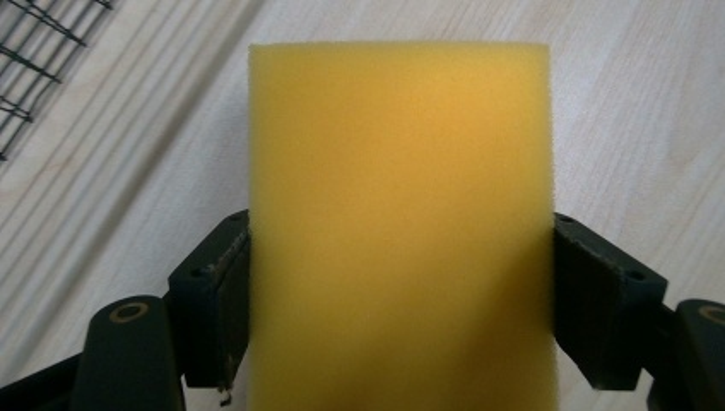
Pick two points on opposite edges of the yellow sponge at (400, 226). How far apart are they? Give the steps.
True span ~ 6.6 cm
Endpoints: (250, 226), (551, 226)
Span in pixels = 551 - 250 = 301 px
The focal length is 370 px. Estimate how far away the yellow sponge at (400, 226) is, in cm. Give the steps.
Distance = focal length * true span / span in pixels = 370 * 6.6 / 301 = 8.1 cm
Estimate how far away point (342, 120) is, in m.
0.075
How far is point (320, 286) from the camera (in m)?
0.077
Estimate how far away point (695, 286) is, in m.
0.124
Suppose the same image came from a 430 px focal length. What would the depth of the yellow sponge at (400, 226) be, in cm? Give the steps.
Distance = focal length * true span / span in pixels = 430 * 6.6 / 301 = 9.4 cm
